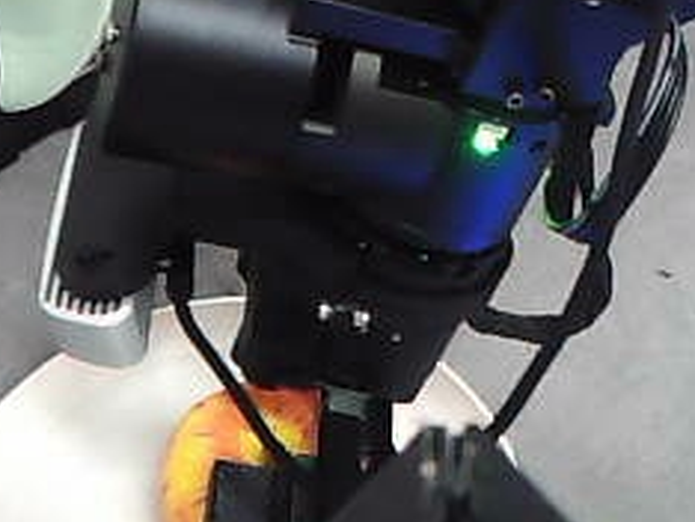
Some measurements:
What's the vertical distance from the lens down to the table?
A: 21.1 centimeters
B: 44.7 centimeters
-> B
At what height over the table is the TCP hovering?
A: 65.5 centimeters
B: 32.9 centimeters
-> B
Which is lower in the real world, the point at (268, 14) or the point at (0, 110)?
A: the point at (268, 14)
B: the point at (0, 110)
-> B
